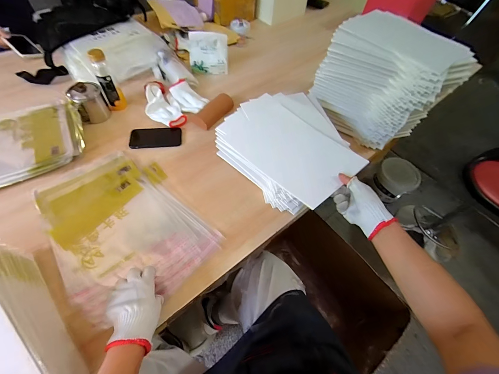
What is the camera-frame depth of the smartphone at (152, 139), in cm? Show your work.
Edges: (129, 139), (182, 136)
Real span across the view ≈ 16.0 cm
Apparent span = √((182 − 129)² + (139 − 136)²) = 53 px
Focal length ≈ 240 px
Depth = focal length × real span / apparent span = 240 × 16.0 / 53 = 72.5 cm
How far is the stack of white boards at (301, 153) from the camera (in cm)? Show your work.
Edges: (242, 102), (326, 199)
Real span across the view ≈ 35.1 cm
Apparent span = √((326 − 242)² + (199 − 102)²) = 128 px
Depth = focal length × real span / apparent span = 240 × 35.1 / 128 = 65.8 cm
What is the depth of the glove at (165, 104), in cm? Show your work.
Edges: (149, 82), (180, 127)
Real span across the view ≈ 18.4 cm
Apparent span = √((180 − 149)² + (127 − 82)²) = 55 px
Depth = focal length × real span / apparent span = 240 × 18.4 / 55 = 80.3 cm
